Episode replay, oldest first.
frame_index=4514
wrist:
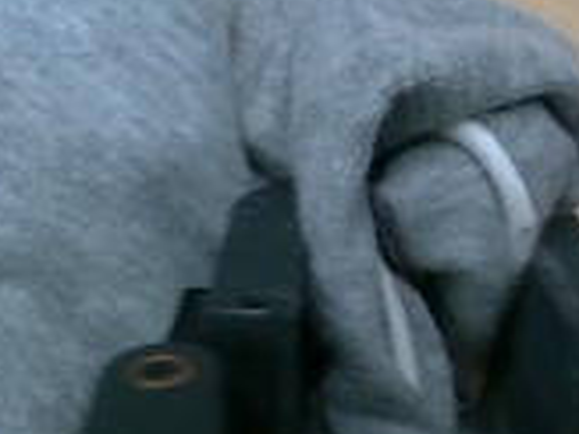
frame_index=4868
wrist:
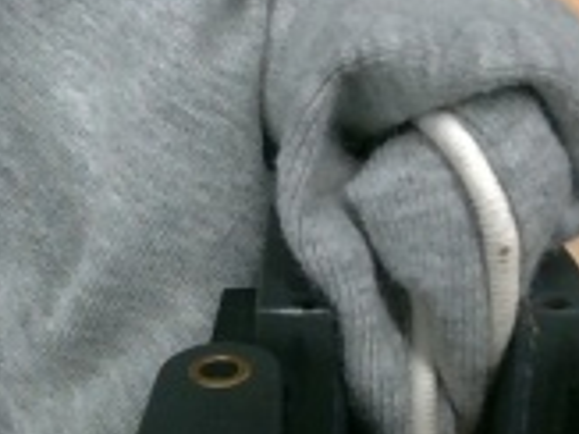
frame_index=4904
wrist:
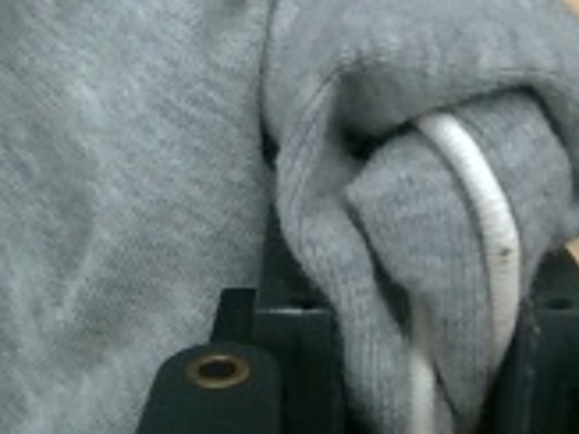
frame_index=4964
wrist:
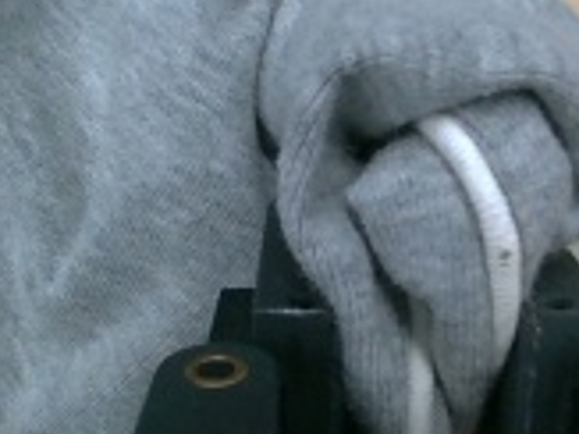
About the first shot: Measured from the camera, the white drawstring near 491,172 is 7.7 cm away.
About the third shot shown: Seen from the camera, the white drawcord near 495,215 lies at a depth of 7.5 cm.
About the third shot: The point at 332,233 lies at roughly 8.1 cm from the camera.
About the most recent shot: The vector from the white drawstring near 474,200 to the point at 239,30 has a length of 4.3 cm.
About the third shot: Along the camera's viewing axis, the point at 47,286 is 10.6 cm out.
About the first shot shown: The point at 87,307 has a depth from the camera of 9.9 cm.
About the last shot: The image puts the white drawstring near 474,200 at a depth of 7.7 cm.
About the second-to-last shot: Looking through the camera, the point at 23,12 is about 11.2 cm away.
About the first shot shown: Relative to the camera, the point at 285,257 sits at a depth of 8.0 cm.
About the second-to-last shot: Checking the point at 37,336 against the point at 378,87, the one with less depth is the point at 378,87.
